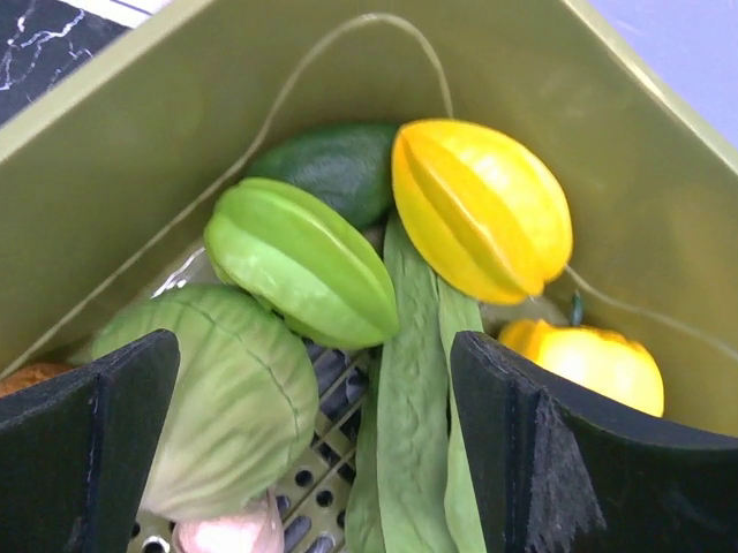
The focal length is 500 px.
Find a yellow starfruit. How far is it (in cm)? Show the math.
Position in the image: (481, 202)
Edges: (401, 129), (552, 280)
Span in the image = sqrt((552 - 401)**2 + (280 - 129)**2) = 214 px
Real span ~ 9.5 cm
Depth = focal length * real span / span in the image = 500 * 9.5 / 214 = 22.2 cm
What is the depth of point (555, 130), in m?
0.20
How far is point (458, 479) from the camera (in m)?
0.20
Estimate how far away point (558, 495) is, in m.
0.08
